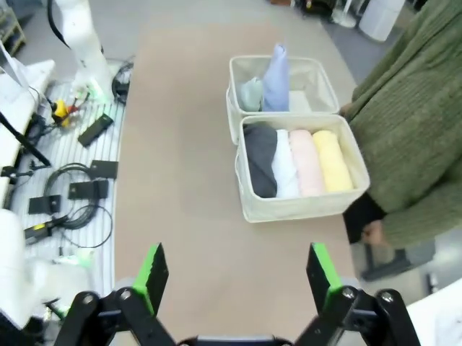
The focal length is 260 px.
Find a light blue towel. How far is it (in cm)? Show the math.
Location: (276, 76)
Edges: (263, 78), (288, 78)
Apparent span = 288 - 263 = 25 px
Actual span ~ 7.0 cm
Distance from the camera = focal length * actual span / apparent span = 260 * 7.0 / 25 = 72.8 cm
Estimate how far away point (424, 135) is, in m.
0.43
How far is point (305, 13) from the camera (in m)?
2.58
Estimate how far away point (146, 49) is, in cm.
90.2
